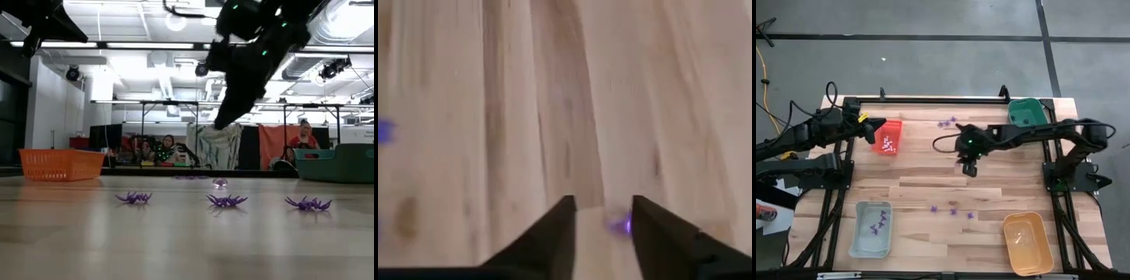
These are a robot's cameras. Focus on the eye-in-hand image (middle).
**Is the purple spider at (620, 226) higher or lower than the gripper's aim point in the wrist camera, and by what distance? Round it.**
down 2 in

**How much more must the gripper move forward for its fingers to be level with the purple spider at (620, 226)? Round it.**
about 3 in

